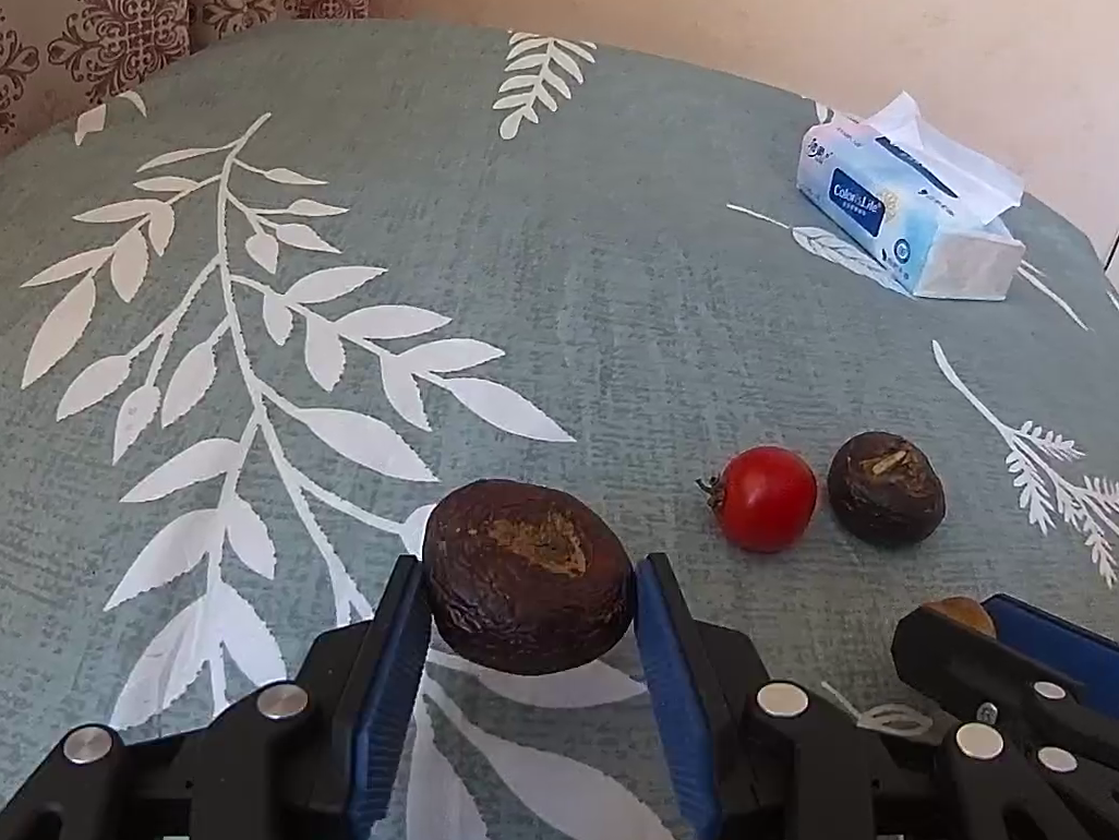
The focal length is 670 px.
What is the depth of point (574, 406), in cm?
20.9
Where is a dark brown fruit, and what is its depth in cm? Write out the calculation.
Position in the image: (529, 575)
Edge pixels: (428, 577), (632, 577)
Apparent size = 632 - 428 = 204 px
True size ≈ 3.6 cm
Depth = focal length * true size / apparent size = 670 * 3.6 / 204 = 11.8 cm
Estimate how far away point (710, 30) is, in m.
0.937
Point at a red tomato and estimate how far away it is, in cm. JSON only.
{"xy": [766, 491], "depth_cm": 16.7}
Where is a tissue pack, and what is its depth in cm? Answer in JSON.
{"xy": [911, 211], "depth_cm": 29.4}
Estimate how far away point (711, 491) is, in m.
0.180
